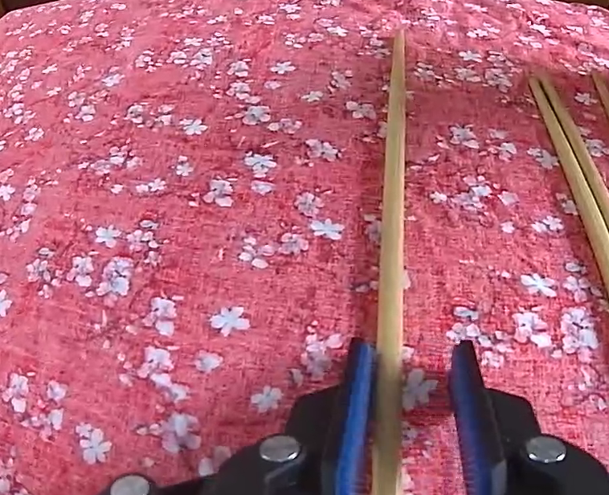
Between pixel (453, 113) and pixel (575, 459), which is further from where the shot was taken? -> Pixel (453, 113).
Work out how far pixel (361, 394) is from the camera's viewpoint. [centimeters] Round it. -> 10 centimetres.
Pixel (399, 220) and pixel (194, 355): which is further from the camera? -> Pixel (399, 220).
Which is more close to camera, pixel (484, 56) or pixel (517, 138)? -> Pixel (517, 138).
